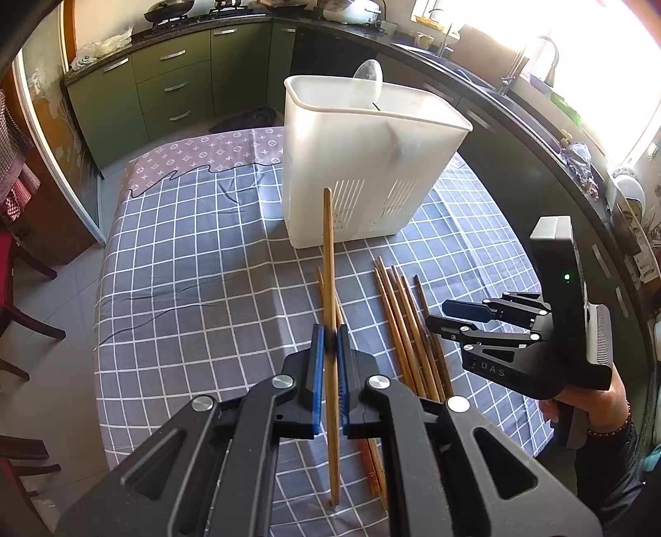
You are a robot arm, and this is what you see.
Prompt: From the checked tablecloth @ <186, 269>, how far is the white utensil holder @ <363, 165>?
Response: ~0.195 m

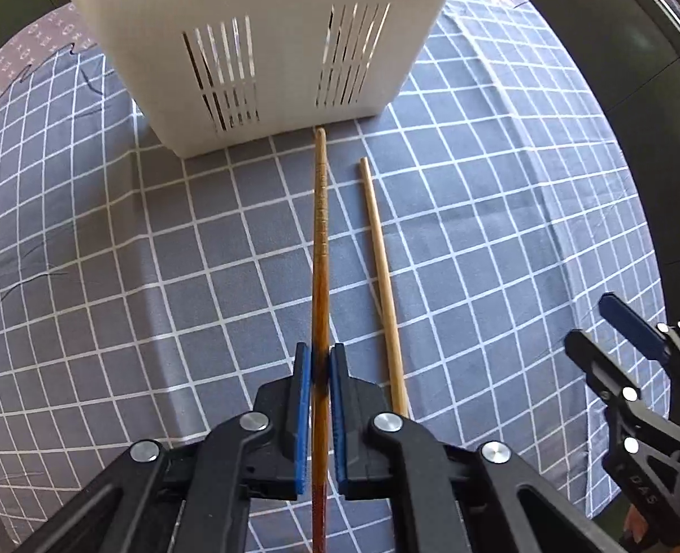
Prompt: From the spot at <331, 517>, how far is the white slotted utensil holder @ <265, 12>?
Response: ~0.239 m

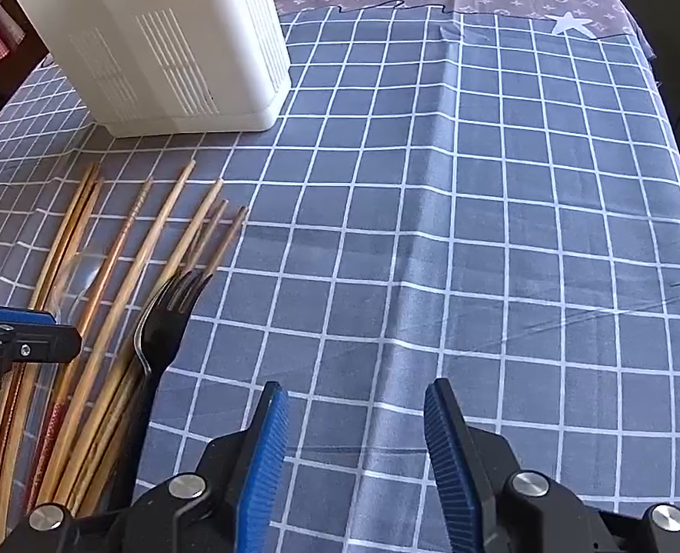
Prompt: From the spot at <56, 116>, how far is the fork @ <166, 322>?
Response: ~0.276 m

